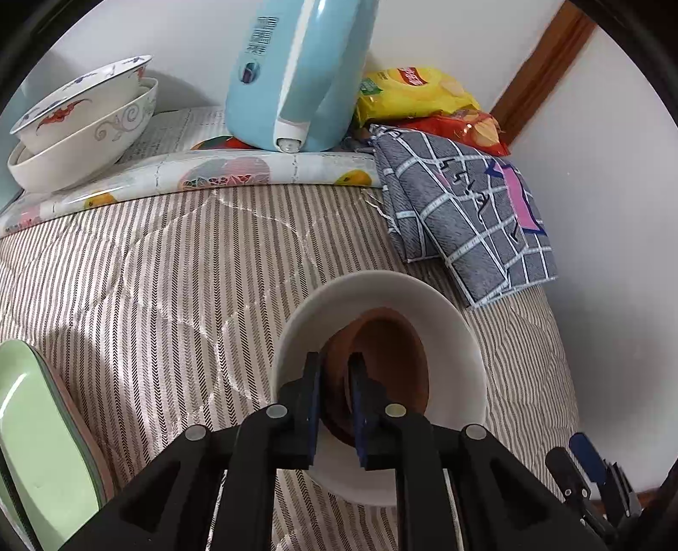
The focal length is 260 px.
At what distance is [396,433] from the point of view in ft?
0.214

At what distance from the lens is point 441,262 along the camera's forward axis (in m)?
0.254

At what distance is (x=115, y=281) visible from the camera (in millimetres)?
145

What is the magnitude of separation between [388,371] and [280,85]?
23.5cm

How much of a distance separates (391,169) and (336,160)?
0.171 ft

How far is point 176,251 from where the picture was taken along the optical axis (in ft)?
0.565

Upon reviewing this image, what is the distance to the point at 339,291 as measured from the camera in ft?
0.435

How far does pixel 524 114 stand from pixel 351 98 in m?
0.414

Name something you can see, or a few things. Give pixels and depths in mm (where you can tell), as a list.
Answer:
- brown bowl (390, 360): 129 mm
- green plate (34, 446)
- large white bowl (381, 296): 149 mm
- blue kettle (296, 73): 138 mm

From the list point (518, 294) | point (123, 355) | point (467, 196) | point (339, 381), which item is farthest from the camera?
point (518, 294)

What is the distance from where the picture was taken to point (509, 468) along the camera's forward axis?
4.3 centimetres

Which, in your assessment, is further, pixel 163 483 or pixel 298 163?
pixel 298 163

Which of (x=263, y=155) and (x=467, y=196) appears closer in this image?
(x=263, y=155)

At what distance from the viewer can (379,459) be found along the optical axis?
0.059m

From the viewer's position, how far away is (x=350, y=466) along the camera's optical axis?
10.1 centimetres

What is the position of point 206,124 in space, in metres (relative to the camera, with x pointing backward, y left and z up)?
(-0.257, 0.161, 0.189)

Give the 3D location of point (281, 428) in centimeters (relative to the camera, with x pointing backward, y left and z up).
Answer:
(-6.6, 1.7, -4.4)

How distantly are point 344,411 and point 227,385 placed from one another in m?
0.085
